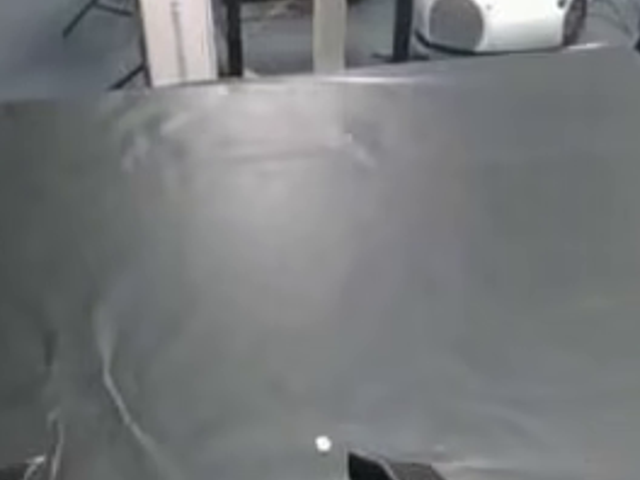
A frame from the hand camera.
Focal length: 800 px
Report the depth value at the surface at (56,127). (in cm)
It's roughly 57.3 centimetres from the lens.
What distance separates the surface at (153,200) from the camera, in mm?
It's 484 millimetres away.
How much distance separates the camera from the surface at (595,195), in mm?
The depth is 494 millimetres.
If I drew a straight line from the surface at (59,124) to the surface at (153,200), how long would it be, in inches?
Looks like 5.7 inches.
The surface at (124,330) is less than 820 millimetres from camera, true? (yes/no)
Yes
